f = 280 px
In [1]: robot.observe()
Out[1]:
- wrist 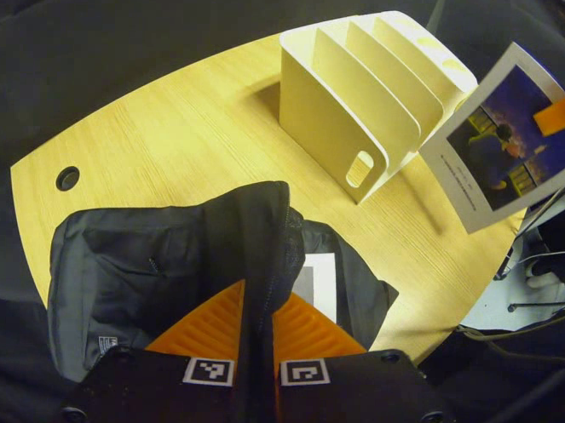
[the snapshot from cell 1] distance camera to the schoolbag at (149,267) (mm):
300
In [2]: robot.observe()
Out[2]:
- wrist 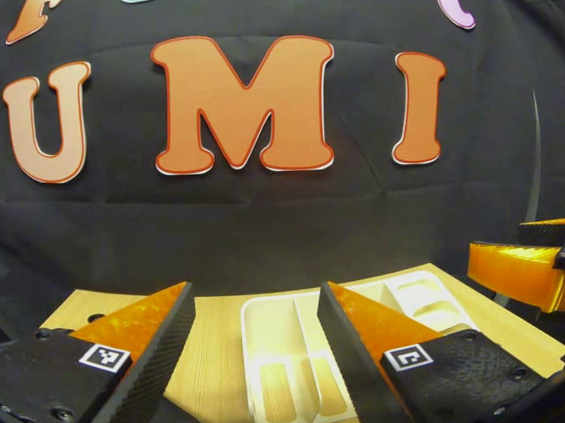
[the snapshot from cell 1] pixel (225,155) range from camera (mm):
434
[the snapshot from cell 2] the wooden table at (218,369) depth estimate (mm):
423
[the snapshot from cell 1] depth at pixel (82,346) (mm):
227
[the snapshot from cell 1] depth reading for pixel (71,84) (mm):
330
